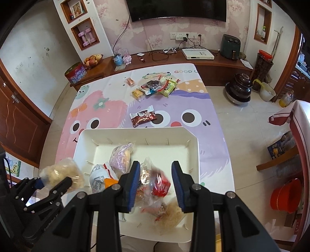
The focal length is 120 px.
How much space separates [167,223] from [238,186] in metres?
0.933

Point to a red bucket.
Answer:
(286, 195)

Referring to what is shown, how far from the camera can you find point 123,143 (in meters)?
0.343

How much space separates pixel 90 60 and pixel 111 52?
0.916 ft

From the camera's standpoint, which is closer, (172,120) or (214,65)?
(172,120)

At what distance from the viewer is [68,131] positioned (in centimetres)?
42.9

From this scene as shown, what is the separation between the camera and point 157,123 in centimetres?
37.0

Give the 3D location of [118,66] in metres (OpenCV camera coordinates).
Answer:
(-0.428, -0.782, 1.172)

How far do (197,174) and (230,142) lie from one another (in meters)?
0.969

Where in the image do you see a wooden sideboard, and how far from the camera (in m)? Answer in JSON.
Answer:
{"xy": [174, 58], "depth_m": 1.086}

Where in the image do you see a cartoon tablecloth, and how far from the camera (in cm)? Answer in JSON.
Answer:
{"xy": [101, 108], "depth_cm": 44.9}

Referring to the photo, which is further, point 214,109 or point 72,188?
point 214,109

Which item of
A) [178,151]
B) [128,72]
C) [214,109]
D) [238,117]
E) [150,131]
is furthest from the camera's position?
[238,117]

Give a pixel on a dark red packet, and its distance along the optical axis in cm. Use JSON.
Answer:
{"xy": [143, 116], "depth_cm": 37.1}

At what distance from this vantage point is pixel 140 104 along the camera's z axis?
41.8 centimetres

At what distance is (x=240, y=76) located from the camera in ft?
2.975

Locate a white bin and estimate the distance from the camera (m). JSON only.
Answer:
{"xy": [135, 134], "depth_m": 0.297}

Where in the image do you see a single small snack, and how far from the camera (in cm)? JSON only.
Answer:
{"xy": [130, 81], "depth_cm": 47.0}

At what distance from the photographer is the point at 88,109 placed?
18.30 inches

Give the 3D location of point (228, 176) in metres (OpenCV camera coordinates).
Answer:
(0.196, 0.115, 0.259)

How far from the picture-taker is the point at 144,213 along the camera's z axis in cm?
24.9

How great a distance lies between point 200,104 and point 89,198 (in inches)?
15.76

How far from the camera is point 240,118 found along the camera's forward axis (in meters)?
1.043
